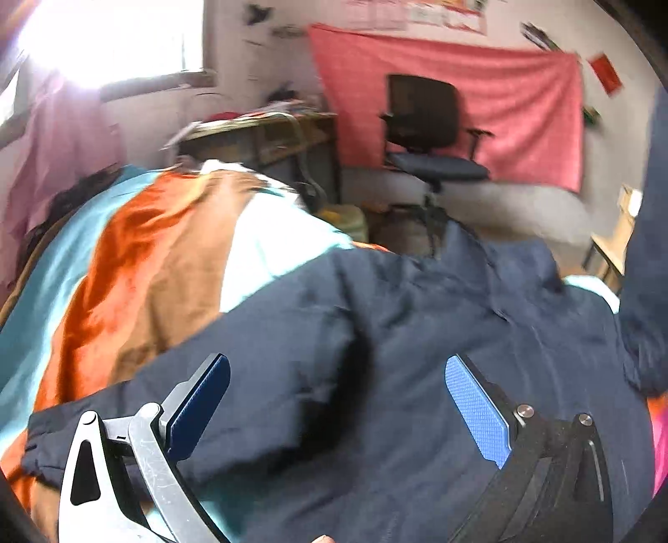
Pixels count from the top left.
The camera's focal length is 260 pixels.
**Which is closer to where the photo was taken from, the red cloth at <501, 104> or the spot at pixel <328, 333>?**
spot at pixel <328, 333>

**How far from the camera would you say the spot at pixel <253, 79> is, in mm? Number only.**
1031

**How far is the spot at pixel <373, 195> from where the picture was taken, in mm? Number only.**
1763

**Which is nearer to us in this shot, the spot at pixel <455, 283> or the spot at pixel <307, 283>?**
spot at pixel <307, 283>

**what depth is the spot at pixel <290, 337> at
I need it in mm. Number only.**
200

